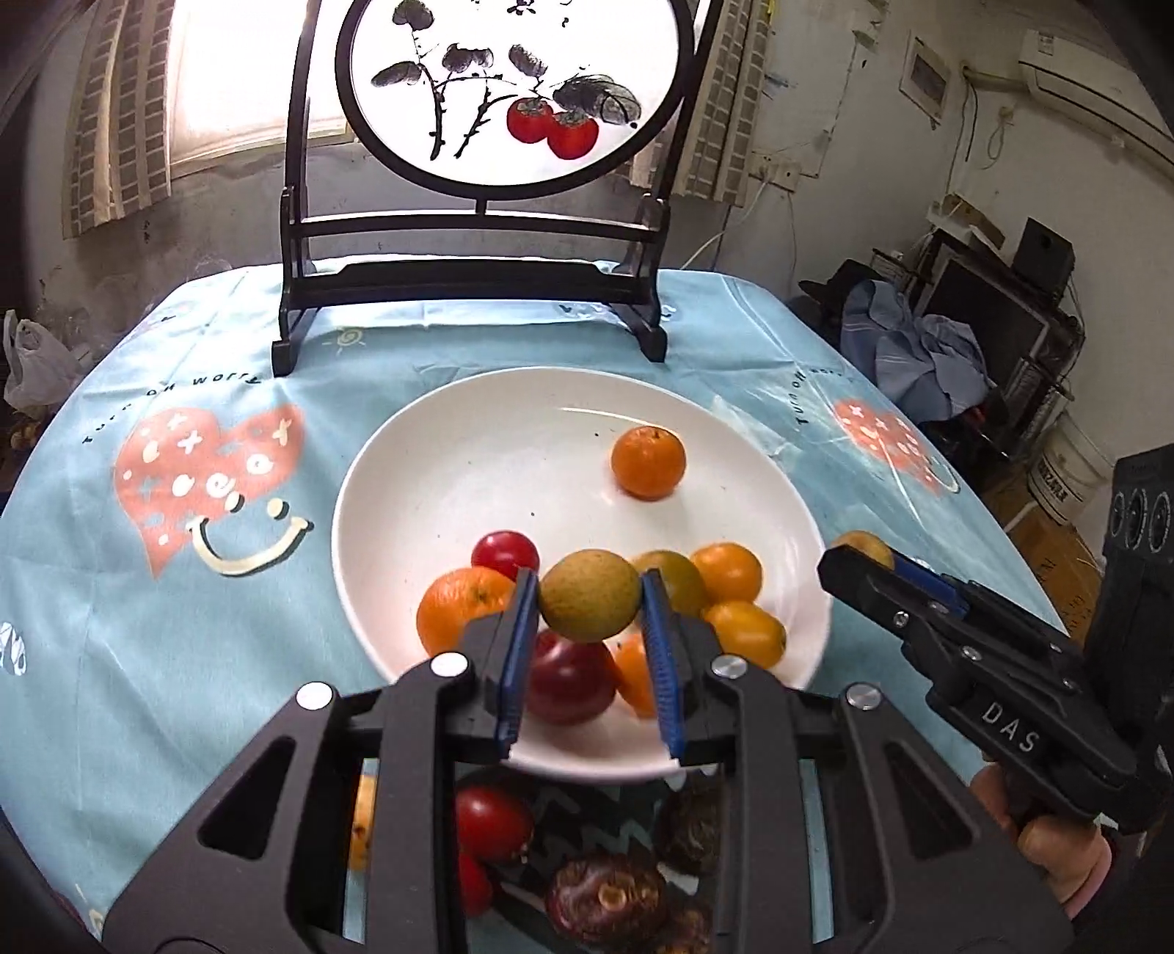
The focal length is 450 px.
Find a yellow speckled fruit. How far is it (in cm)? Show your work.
Location: (588, 597)
Endpoints: (539, 596), (640, 596)
Span in pixels = 640 − 539 = 101 px
Actual span ≈ 2.6 cm
Depth = focal length × actual span ÷ span in pixels = 450 × 2.6 ÷ 101 = 11.6 cm
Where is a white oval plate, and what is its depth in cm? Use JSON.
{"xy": [503, 448], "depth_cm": 27.7}
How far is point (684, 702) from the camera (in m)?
0.074
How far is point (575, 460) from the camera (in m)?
0.285
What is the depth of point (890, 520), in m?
0.286
